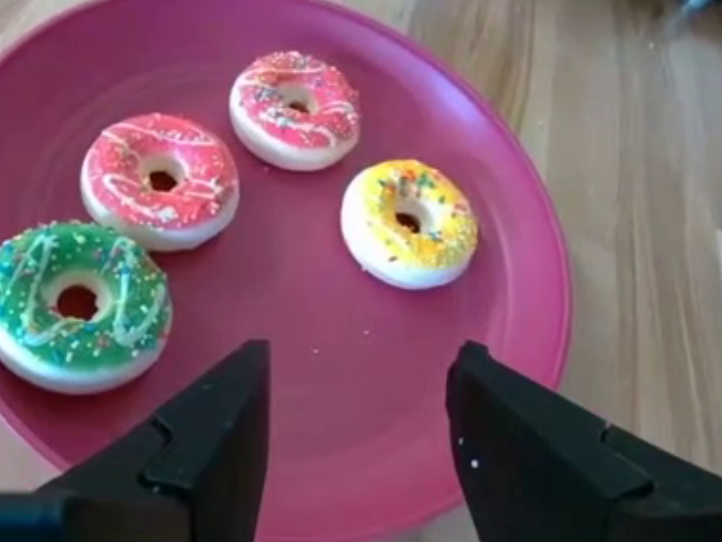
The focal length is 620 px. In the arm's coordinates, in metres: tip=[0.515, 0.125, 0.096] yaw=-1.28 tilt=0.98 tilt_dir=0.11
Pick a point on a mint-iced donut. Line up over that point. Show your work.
Mint-iced donut: at (78, 356)
Where the gripper would land: (288, 484)
Offset right in the image ≈ -0.057 m
Offset up in the image ≈ 0.024 m
Image right, in the arm's axes = (cos(yaw), sin(yaw)) = (cos(-1.28), sin(-1.28)) = (0.287, -0.958)
Image up, in the arm's axes = (-sin(yaw), cos(yaw)) = (0.958, 0.287)
Move = offset right × image right + offset up × image up = -0.057 × (0.287, -0.958) + 0.024 × (0.958, 0.287) = (0.007, 0.061) m
New position = tip + move = (0.515, 0.125) + (0.007, 0.061) = (0.522, 0.186) m
Distance to move = √(0.007² + 0.061²) = 0.061 m
Already lined up (within 0.02 m)? 0.061 ≥ 0.02, so no
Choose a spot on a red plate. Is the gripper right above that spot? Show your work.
Red plate: at (147, 52)
Where the gripper would land: (288, 484)
Offset right in the image ≈ -0.060 m
Offset up in the image ≈ 0.148 m
Image right, in the arm's axes = (cos(yaw), sin(yaw)) = (cos(-1.28), sin(-1.28)) = (0.287, -0.958)
Image up, in the arm's axes = (-sin(yaw), cos(yaw)) = (0.958, 0.287)
Move = offset right × image right + offset up × image up = -0.060 × (0.287, -0.958) + 0.148 × (0.958, 0.287) = (0.125, 0.100) m
New position = tip + move = (0.515, 0.125) + (0.125, 0.100) = (0.640, 0.225) m
Distance to move = √(0.125² + 0.100²) = 0.160 m
Lined up (within 0.02 m)? 0.160 ≥ 0.02, so no
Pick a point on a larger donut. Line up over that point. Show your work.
Larger donut: at (177, 213)
Where the gripper would land: (288, 484)
Offset right in the image ≈ -0.039 m
Offset up in the image ≈ 0.074 m
Image right, in the arm's axes = (cos(yaw), sin(yaw)) = (cos(-1.28), sin(-1.28)) = (0.287, -0.958)
Image up, in the arm's axes = (-sin(yaw), cos(yaw)) = (0.958, 0.287)
Move = offset right × image right + offset up × image up = -0.039 × (0.287, -0.958) + 0.074 × (0.958, 0.287) = (0.060, 0.059) m
New position = tip + move = (0.515, 0.125) + (0.060, 0.059) = (0.575, 0.184) m
Distance to move = √(0.060² + 0.059²) = 0.084 m
Already lined up (within 0.02 m)? 0.084 ≥ 0.02, so no
